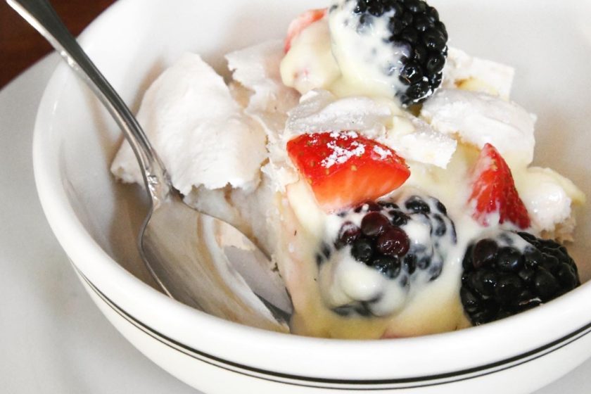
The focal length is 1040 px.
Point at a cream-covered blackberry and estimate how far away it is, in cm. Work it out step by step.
Position in the image: (384, 254)
Edges: (322, 295), (446, 213)
Size in pixels = √((446 − 322)² + (295 − 213)²) = 149 px
Physical size ≈ 2.8 cm
Depth = focal length × physical size ÷ size in pixels = 1040 × 2.8 ÷ 149 = 19.5 cm
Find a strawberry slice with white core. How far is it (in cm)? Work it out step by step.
Position in the image: (346, 168)
Edges: (287, 151), (405, 179)
Size in pixels = √((405 − 287)² + (179 − 151)²) = 121 px
Physical size ≈ 2.4 cm
Depth = focal length × physical size ÷ size in pixels = 1040 × 2.4 ÷ 121 = 20.6 cm
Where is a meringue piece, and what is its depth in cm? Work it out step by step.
Position in the image: (195, 131)
Edges: (148, 90), (257, 183)
Size in pixels = √((257 − 148)² + (183 − 90)²) = 143 px
Physical size ≈ 3.3 cm
Depth = focal length × physical size ÷ size in pixels = 1040 × 3.3 ÷ 143 = 24.0 cm
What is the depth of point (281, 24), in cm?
27.5
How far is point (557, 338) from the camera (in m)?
0.175
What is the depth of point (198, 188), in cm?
23.4
